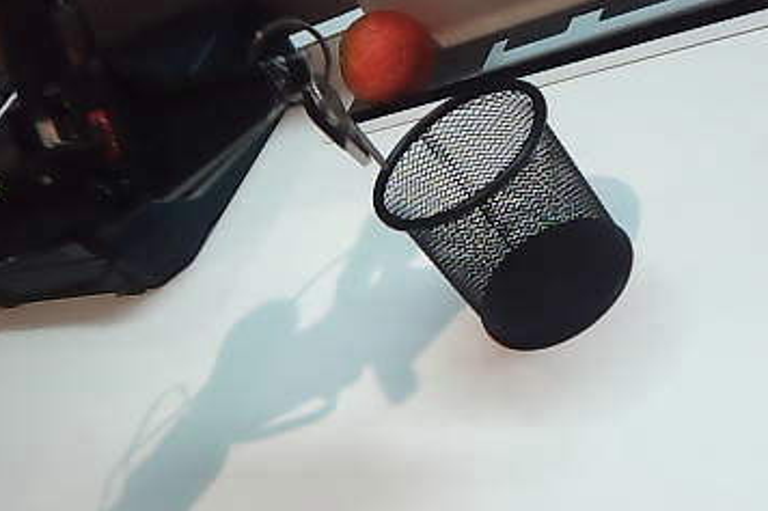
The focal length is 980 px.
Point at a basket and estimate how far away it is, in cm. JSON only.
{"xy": [499, 218], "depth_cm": 43.3}
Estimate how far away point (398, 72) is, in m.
0.726
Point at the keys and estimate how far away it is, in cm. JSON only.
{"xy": [313, 78], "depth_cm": 41.0}
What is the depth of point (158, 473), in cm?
63.2
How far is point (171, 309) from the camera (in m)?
0.768
